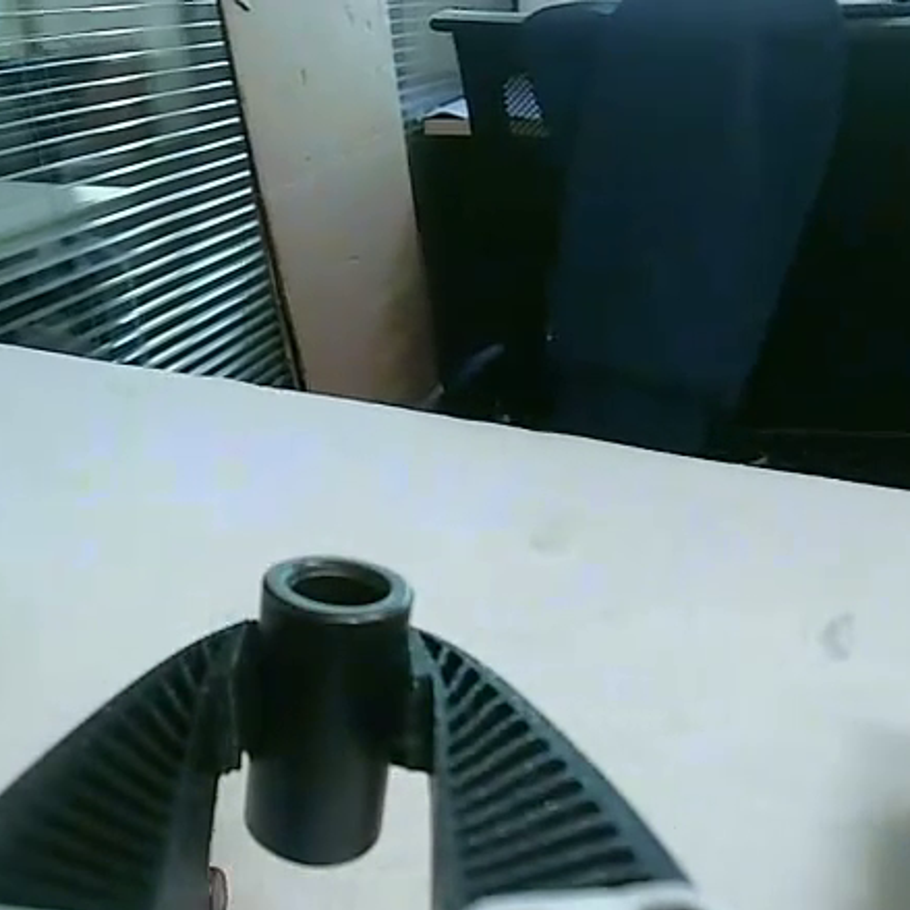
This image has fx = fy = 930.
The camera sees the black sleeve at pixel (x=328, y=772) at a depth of 122 mm.
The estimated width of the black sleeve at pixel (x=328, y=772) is 22 mm.
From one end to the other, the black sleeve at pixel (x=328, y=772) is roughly 41 mm.
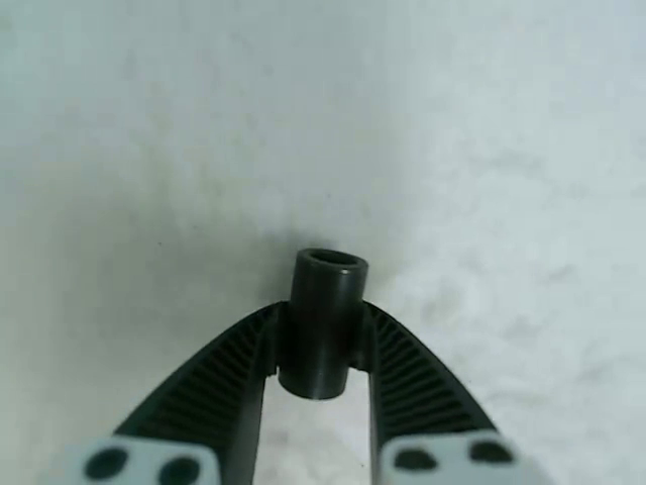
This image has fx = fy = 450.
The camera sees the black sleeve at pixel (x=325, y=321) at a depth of 114 mm.
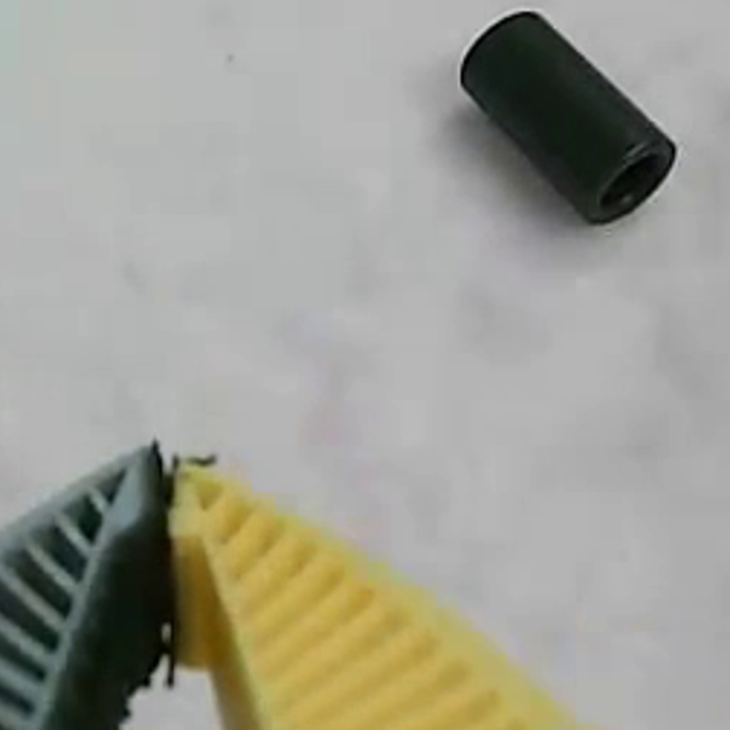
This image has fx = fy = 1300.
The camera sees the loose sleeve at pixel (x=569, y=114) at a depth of 203 mm.
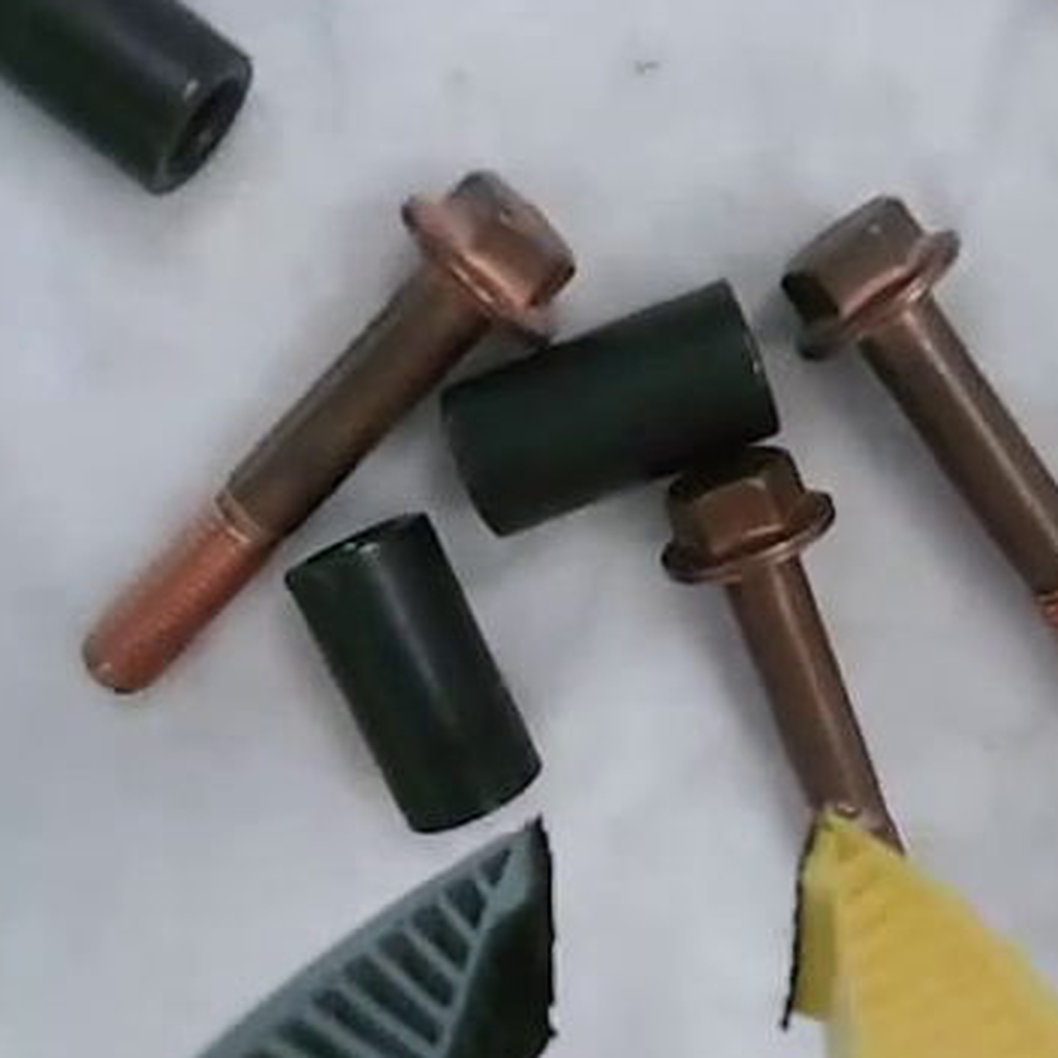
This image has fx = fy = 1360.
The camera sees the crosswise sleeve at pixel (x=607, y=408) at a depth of 154 mm.
